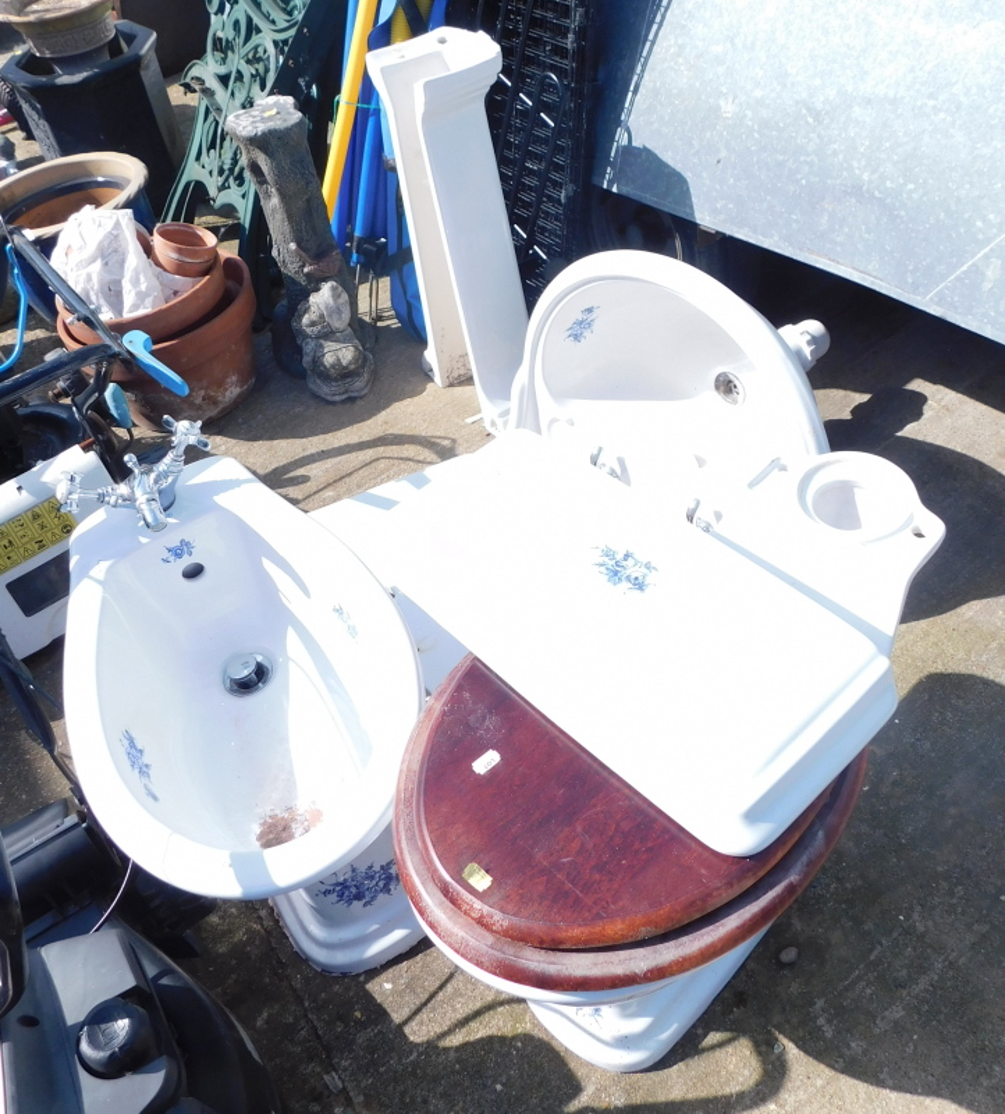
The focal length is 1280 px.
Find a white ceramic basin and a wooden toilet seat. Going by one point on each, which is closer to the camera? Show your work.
White ceramic basin: at (210, 738), depth: about 142.6 cm
Wooden toilet seat: at (575, 852), depth: about 116.9 cm
Depths: 116.9 < 142.6
Closer: wooden toilet seat
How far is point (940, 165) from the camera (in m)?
1.505
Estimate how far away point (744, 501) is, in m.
1.319
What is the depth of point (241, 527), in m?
1.417
